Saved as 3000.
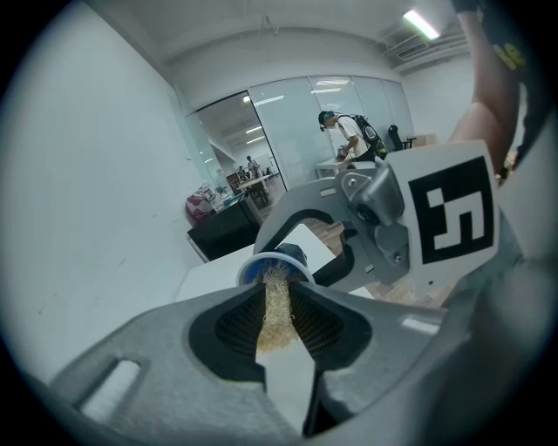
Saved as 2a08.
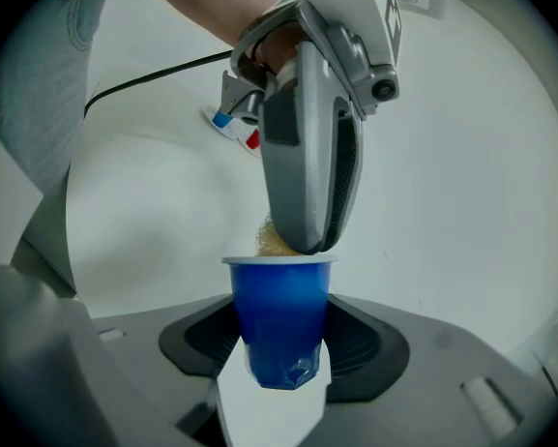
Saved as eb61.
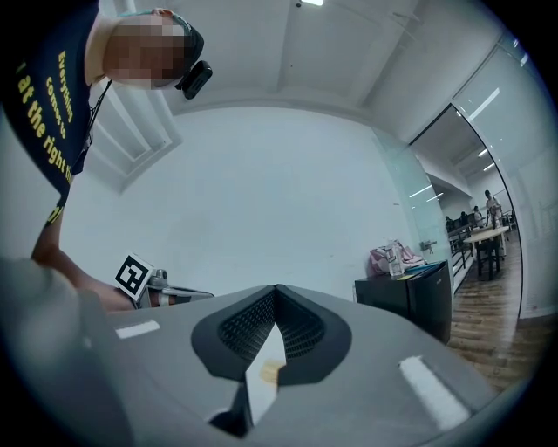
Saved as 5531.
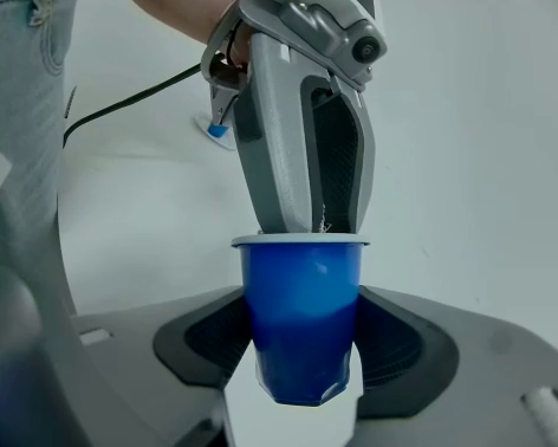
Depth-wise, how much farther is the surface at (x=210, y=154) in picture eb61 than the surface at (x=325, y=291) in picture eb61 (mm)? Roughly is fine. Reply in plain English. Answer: Relative to the surface at (x=325, y=291) in picture eb61, the surface at (x=210, y=154) in picture eb61 is further back by 175 mm.
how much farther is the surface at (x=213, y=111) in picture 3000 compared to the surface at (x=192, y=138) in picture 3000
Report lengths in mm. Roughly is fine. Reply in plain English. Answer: Seen from the camera, the surface at (x=213, y=111) in picture 3000 lies further off than the surface at (x=192, y=138) in picture 3000 by about 625 mm.
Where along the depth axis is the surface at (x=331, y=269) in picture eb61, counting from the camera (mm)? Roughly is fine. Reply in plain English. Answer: In camera coordinates, the surface at (x=331, y=269) in picture eb61 has a depth of 706 mm.
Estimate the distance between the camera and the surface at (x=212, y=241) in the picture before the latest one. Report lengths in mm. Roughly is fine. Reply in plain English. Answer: Seen from the camera, the surface at (x=212, y=241) in the picture before the latest one lies at a depth of 674 mm.
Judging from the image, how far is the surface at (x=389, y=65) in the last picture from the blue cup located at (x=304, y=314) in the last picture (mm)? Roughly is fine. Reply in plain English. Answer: The 3D distance between the surface at (x=389, y=65) in the last picture and the blue cup located at (x=304, y=314) in the last picture comes to 710 mm.
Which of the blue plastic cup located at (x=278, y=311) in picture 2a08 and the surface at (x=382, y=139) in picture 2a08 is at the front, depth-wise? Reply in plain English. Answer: Looking at the blue plastic cup located at (x=278, y=311) in picture 2a08 and the surface at (x=382, y=139) in picture 2a08, the camera sits closer to the blue plastic cup located at (x=278, y=311) in picture 2a08.
